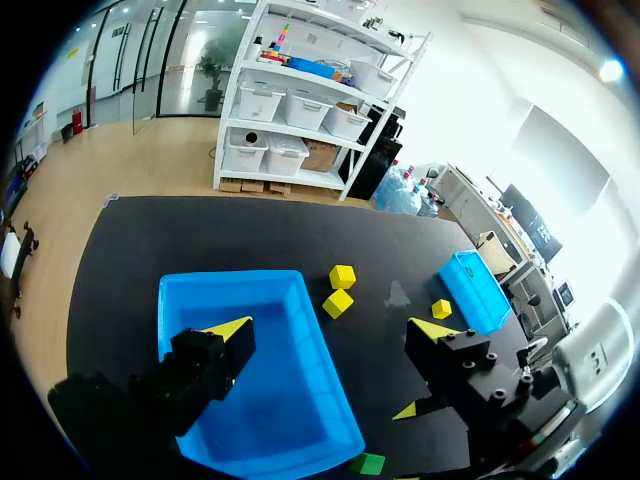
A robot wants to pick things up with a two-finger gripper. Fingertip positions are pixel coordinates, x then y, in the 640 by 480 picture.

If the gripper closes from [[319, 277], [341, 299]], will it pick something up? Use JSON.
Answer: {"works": false, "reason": "finger_hits_object"}

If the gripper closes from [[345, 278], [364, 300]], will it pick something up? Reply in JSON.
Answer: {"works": false, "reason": "misses"}

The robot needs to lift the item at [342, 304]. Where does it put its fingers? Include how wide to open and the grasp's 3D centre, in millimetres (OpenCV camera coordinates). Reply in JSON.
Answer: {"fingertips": [[324, 294], [347, 317]], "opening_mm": 51, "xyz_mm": [9, 95, 316]}

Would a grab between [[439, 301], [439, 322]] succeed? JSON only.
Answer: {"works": true}

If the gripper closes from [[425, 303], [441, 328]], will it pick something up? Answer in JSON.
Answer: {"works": false, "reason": "slips"}

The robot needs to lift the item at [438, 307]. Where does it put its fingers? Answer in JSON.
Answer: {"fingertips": [[430, 299], [446, 323]]}

